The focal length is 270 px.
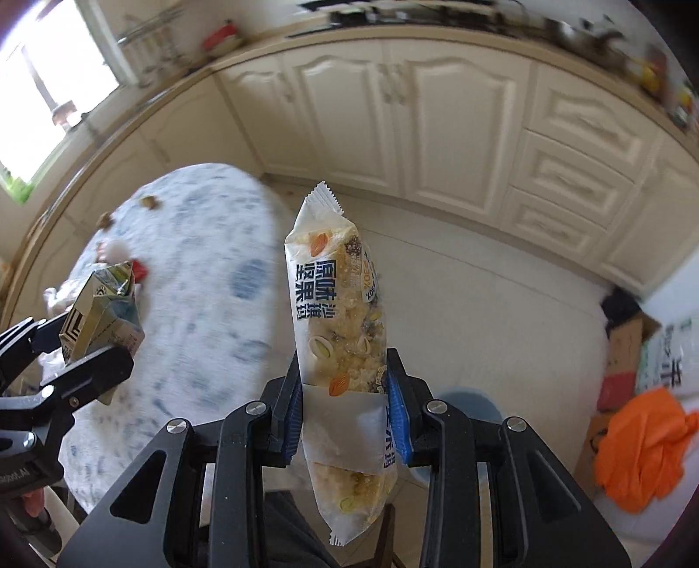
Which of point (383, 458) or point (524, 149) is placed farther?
point (524, 149)

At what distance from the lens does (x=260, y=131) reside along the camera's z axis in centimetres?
107.7

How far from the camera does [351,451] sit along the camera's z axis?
3.60 inches

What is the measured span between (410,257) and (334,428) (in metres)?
0.959

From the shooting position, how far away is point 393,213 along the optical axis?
1120 mm

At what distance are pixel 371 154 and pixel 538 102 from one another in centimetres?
63.7

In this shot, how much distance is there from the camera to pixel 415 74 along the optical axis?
1.812 feet

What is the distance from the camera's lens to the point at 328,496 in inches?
3.64

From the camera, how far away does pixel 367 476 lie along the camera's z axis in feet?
0.301

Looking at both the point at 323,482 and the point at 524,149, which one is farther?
the point at 524,149

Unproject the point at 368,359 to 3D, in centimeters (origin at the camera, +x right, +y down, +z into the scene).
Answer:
(0.9, 2.7, 9.7)

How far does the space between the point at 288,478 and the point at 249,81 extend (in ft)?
4.010

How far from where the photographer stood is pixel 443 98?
22.86 inches

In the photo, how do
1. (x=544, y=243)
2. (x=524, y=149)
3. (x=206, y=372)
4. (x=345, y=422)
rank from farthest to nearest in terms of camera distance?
1. (x=544, y=243)
2. (x=524, y=149)
3. (x=206, y=372)
4. (x=345, y=422)

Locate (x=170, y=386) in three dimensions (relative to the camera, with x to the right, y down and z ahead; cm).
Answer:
(-14.8, 8.6, 18.5)

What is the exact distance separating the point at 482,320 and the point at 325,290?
87.8cm

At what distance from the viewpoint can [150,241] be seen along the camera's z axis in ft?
0.960

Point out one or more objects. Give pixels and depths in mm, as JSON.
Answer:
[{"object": "bin", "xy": [471, 406], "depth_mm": 581}, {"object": "snack wrapper", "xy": [339, 313], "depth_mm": 97}]
